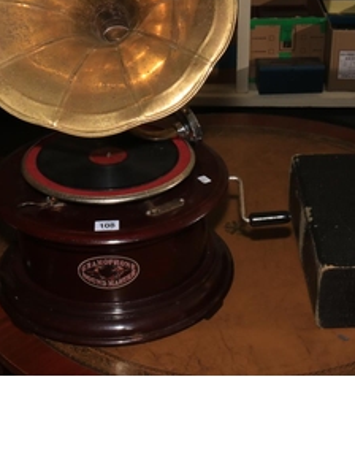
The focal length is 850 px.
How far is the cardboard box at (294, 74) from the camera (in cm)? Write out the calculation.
Endpoints: (255, 77), (325, 75)
Actual size ≈ 33.5 cm
Size in pixels = √((325 - 255)² + (77 - 75)²) = 70 px
Distance from the camera = focal length · actual size / size in pixels = 850 · 33.5 / 70 = 406.8 cm
